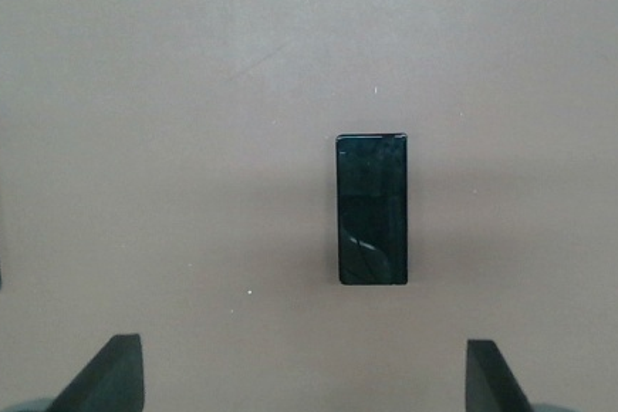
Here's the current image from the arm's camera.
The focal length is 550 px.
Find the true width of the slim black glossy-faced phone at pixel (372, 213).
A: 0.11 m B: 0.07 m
B
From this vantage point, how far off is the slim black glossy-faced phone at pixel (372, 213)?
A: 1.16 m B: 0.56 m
B
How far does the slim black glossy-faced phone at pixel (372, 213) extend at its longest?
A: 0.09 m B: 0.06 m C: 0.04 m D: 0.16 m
D
